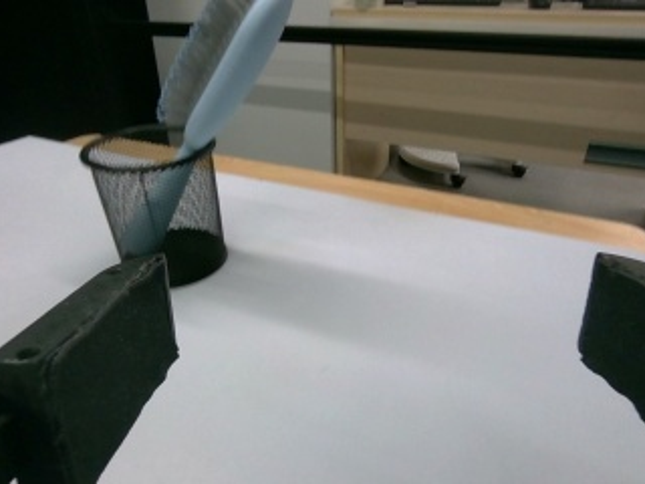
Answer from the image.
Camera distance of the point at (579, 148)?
around 125.0 centimetres

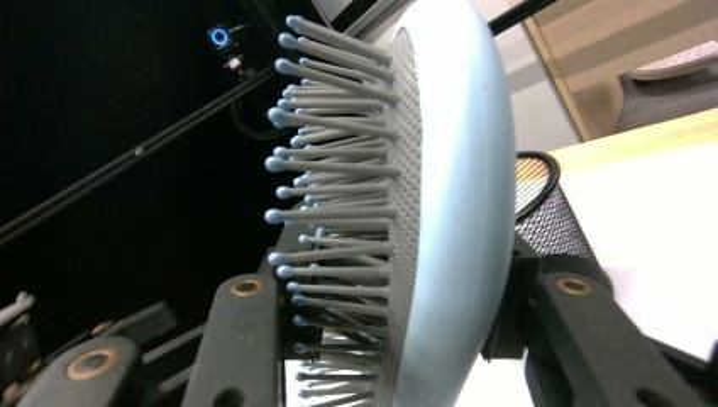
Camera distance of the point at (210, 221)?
around 136.3 centimetres

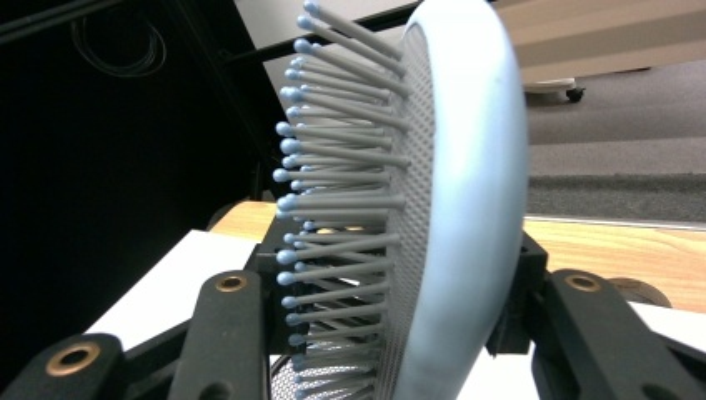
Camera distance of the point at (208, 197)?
around 148.6 centimetres

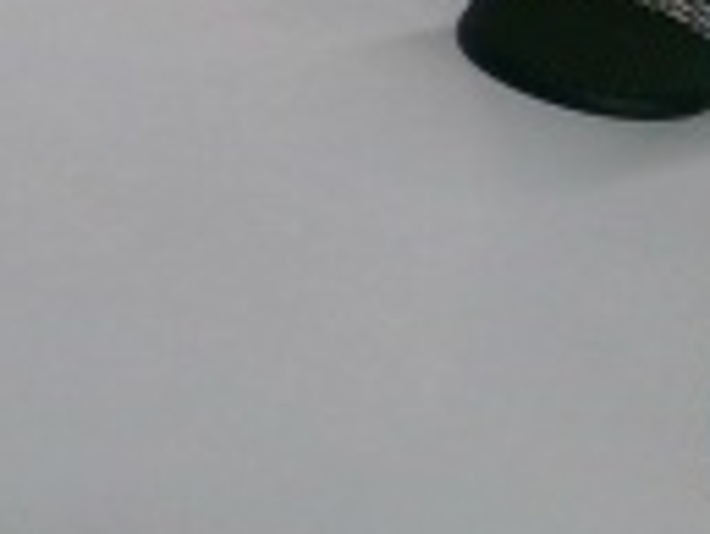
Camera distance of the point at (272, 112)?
around 34.4 centimetres

